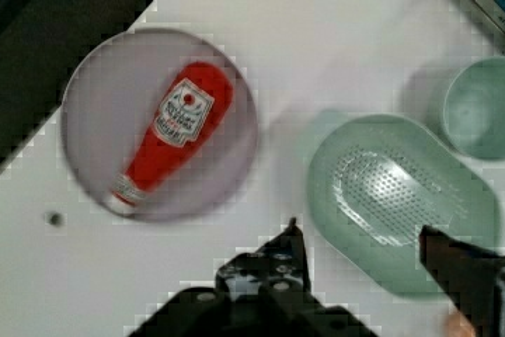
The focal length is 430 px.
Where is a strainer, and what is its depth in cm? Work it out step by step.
Pixel: (403, 201)
Edges: (349, 261), (448, 151)
Apparent span = sqrt((448 - 349)^2 + (261 - 151)^2) = 148 px
Actual span: about 18.1 cm
Depth = focal length * actual span / apparent span = 430 * 18.1 / 148 = 52.6 cm
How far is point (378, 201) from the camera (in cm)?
54.8
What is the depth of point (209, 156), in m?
0.556
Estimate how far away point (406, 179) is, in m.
0.545
